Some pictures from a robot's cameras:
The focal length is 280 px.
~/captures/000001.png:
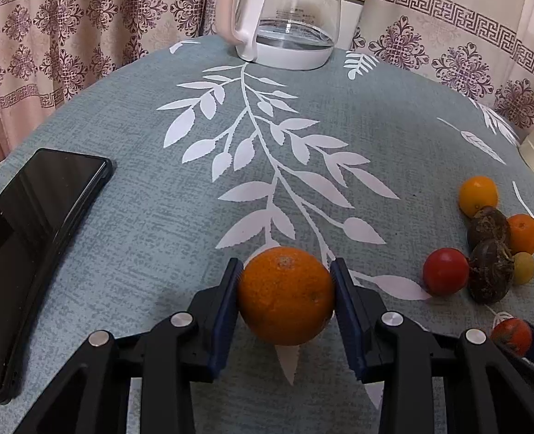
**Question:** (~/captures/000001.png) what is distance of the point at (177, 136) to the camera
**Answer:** 20.0 centimeters.

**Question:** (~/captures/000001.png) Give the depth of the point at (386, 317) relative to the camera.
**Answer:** 7.8 centimeters.

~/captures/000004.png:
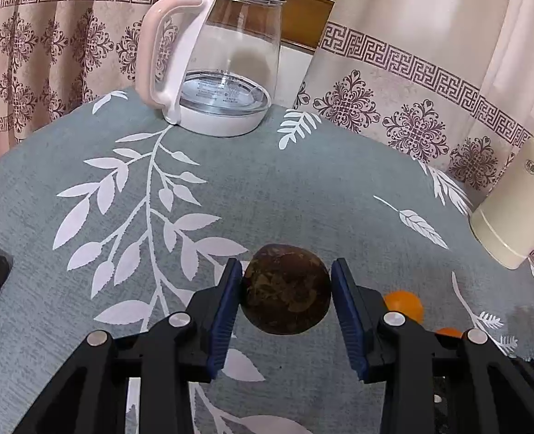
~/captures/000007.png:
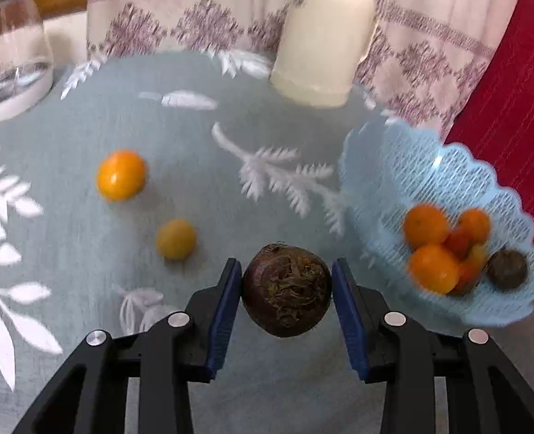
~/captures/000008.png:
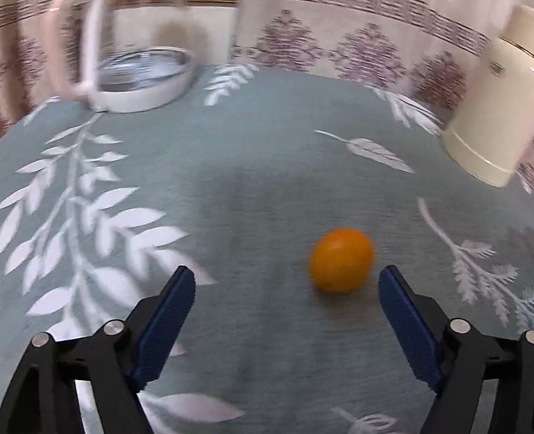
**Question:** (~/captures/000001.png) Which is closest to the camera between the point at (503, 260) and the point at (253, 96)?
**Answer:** The point at (503, 260).

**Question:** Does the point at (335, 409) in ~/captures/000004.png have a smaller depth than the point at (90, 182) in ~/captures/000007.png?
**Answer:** Yes.

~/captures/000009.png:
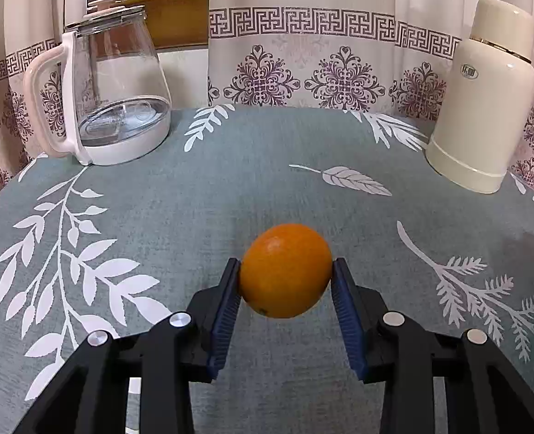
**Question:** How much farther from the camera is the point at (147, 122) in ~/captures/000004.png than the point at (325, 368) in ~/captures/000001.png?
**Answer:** 19.5 centimeters.

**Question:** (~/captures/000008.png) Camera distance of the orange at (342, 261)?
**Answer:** 15.7 centimeters.

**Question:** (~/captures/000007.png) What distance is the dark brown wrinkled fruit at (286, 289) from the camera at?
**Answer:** 10.3 centimeters.

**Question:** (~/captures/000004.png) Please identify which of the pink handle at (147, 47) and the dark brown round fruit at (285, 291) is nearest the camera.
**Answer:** The dark brown round fruit.

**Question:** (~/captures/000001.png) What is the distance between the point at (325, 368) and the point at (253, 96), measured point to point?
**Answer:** 24.2 centimeters.

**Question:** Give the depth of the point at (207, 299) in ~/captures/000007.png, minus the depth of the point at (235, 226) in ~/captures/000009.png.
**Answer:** -14.3 centimeters.

